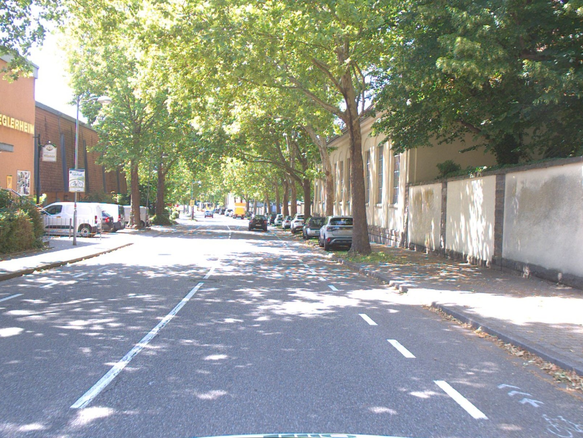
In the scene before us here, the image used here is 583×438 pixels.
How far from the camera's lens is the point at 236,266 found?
17.7 m

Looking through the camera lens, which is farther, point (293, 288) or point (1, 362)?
point (293, 288)

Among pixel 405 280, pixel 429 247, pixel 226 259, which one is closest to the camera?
pixel 405 280

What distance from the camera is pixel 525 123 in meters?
15.9

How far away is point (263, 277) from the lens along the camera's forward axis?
14592 millimetres

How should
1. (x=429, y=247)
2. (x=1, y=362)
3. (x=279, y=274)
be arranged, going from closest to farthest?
(x=1, y=362)
(x=279, y=274)
(x=429, y=247)

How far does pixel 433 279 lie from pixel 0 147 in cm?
1616

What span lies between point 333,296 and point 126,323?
4418mm

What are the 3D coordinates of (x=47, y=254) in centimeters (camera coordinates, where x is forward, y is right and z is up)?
(1867, -781, -108)

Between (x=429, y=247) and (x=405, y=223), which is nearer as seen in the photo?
(x=429, y=247)

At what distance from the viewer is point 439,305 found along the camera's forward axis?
1027 cm

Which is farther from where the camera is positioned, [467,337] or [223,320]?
[223,320]

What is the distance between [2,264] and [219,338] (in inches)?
404

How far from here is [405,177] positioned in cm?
2874

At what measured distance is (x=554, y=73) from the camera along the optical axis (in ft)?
42.1

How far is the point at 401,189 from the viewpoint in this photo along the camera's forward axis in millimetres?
29381

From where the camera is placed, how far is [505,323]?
27.0 feet

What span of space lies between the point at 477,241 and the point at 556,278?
5.35 metres

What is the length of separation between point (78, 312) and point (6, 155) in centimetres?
1850

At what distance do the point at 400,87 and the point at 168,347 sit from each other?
1134 cm

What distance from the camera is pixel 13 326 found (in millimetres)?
7889

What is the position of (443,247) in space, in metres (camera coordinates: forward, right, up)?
(22.28, 5.70, -1.02)

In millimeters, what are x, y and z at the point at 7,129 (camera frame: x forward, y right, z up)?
(24868, -12124, 3630)
